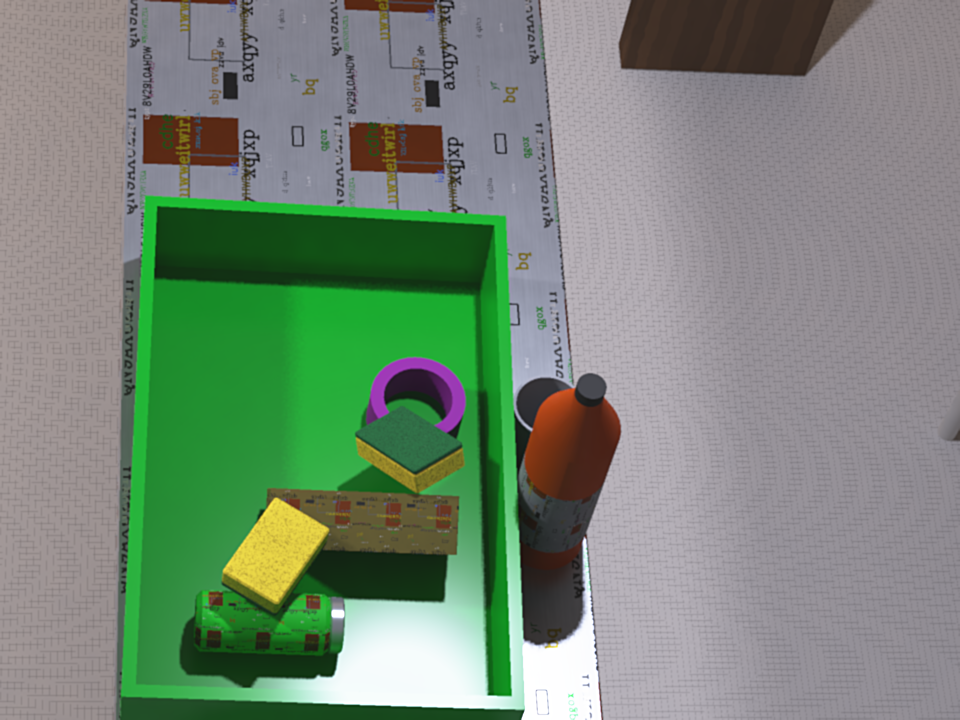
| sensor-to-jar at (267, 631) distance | 2.7 metres |
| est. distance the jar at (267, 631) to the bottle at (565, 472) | 0.3 metres |
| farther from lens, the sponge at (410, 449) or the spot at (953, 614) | the spot at (953, 614) |
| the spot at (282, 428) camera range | 2.9 metres |
